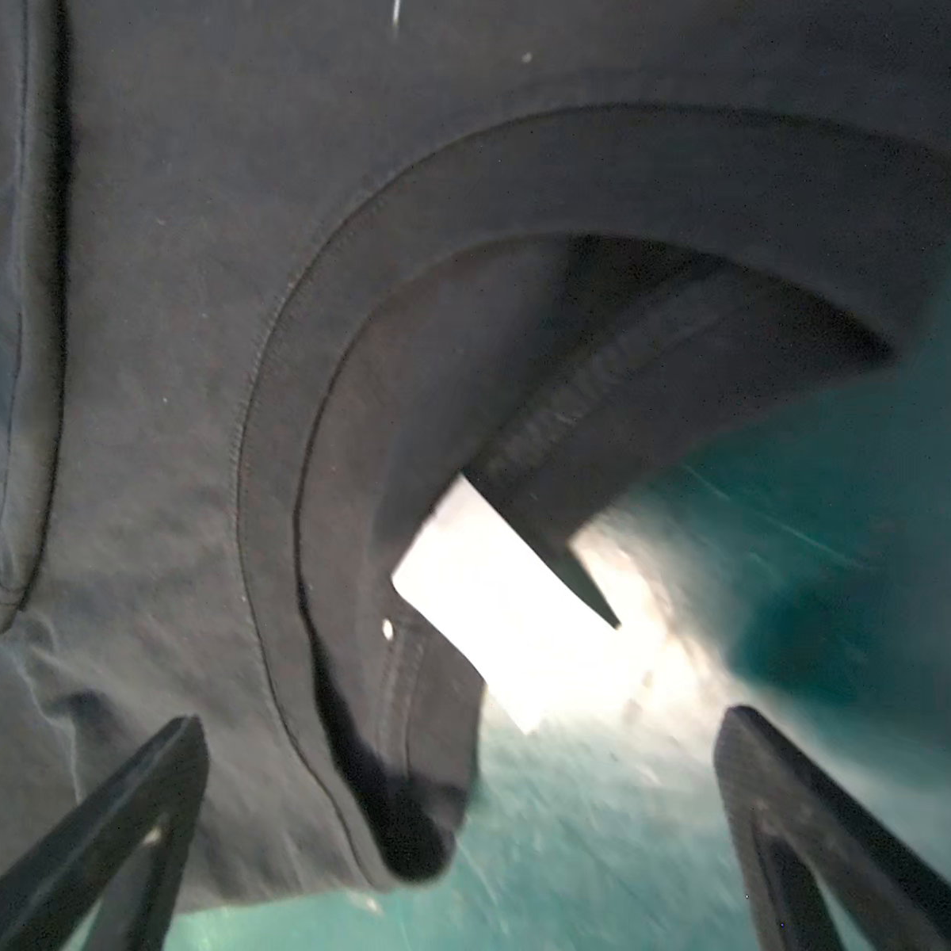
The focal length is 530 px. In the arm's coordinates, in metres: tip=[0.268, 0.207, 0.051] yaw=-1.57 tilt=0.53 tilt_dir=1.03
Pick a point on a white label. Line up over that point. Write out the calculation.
White label: at (484, 609)
Where the gripper would land: (502, 649)
Offset right in the picture ~ -0.004 m
Offset up in the picture ~ 0.010 m
Picture right, in the arm's axes = (cos(yaw), sin(yaw)) = (cos(-1.57), sin(-1.57)) = (0.001, -1.000)
Picture up, in the arm's axes = (-sin(yaw), cos(yaw)) = (1.000, 0.001)
Move = offset right * picture right + offset up * picture up = -0.004 * (0.001, -1.000) + 0.010 * (1.000, 0.001) = (0.010, 0.004) m
Goal = tip + move = (0.268, 0.207) + (0.010, 0.004) = (0.278, 0.211) m
Distance to move = sqrt(0.010**2 + 0.004**2) = 0.011 m
Already lined up (within 0.02 m)? 0.011 < 0.02, so yes
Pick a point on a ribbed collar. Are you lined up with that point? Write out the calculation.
Ribbed collar: at (304, 460)
Where the gripper would land: (502, 649)
Offset right in the picture ~ -0.057 m
Offset up in the picture ~ 0.038 m
Picture right, in the arm's axes = (cos(yaw), sin(yaw)) = (cos(-1.57), sin(-1.57)) = (0.001, -1.000)
Picture up, in the arm's axes = (-sin(yaw), cos(yaw)) = (1.000, 0.001)
Move = offset right * picture right + offset up * picture up = -0.057 * (0.001, -1.000) + 0.038 * (1.000, 0.001) = (0.038, 0.057) m
Goal = tip + move = (0.268, 0.207) + (0.038, 0.057) = (0.306, 0.264) m
Distance to move = sqrt(0.038**2 + 0.057**2) = 0.069 m
Lined up (within 0.02 m)? 0.069 >= 0.02, so no
